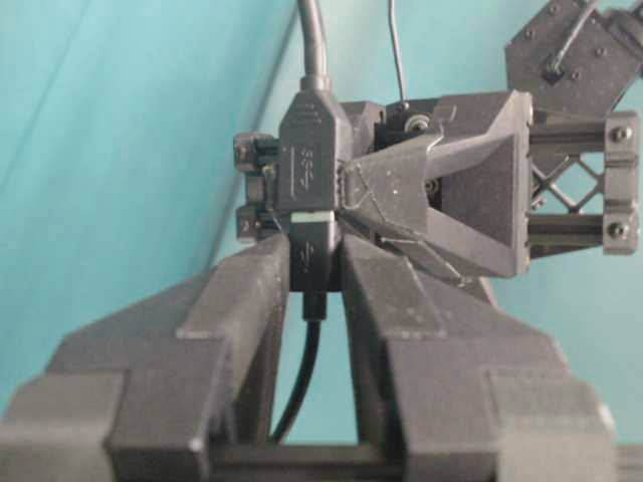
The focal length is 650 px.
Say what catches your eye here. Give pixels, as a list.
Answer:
- USB (312, 246)

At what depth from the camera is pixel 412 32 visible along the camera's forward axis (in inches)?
19.97
